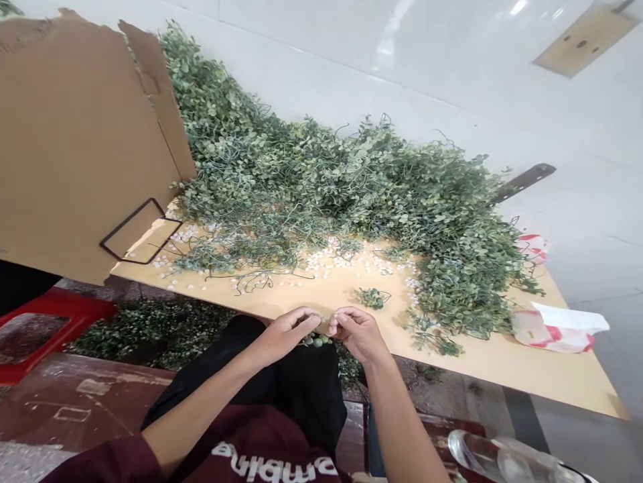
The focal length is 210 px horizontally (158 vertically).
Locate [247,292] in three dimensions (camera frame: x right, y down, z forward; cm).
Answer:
(-14.8, 13.4, 41.1)

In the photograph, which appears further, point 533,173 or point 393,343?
point 533,173

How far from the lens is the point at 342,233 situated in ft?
1.861

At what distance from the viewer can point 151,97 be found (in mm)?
302

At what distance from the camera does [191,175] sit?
471 mm

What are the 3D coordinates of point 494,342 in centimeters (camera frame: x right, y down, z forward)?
(38.9, 30.2, 50.9)

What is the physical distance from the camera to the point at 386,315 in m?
0.488

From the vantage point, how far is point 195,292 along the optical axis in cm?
38.7

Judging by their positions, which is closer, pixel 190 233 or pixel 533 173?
pixel 190 233

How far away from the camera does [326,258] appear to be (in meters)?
0.523

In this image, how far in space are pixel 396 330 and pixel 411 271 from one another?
0.204m

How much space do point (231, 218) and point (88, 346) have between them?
95.8 centimetres

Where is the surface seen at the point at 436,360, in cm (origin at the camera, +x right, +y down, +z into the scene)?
(23.4, 32.5, 45.2)

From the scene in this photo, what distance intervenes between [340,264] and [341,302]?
119 mm

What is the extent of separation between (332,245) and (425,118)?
47.1 centimetres

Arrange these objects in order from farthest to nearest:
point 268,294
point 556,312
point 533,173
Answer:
point 533,173 → point 556,312 → point 268,294

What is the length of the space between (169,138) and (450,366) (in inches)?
31.71

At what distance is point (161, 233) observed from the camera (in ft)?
1.452

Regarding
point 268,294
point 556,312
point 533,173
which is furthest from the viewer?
point 533,173

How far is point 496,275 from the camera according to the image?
0.594 m

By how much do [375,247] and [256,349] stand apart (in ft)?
1.409

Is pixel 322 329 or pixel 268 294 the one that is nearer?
pixel 322 329

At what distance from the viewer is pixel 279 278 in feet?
1.481
